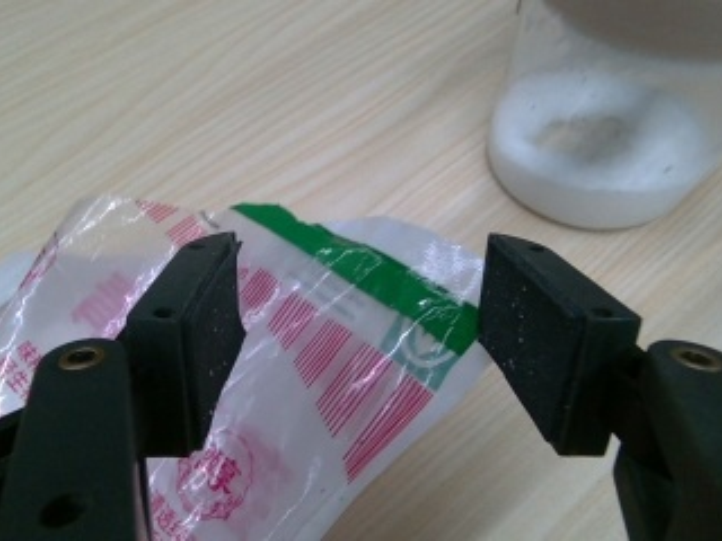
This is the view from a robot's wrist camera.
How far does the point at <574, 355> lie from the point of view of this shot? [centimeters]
About 7.7 centimeters from the camera.
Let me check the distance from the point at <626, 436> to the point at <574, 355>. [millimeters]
That's roughly 13 millimeters.
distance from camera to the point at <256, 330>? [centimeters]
Approximately 12.8 centimeters.
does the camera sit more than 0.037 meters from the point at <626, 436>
Yes.
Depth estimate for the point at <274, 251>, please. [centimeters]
Looks like 13.7 centimeters.
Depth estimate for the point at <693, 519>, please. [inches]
I'd say 2.2 inches.
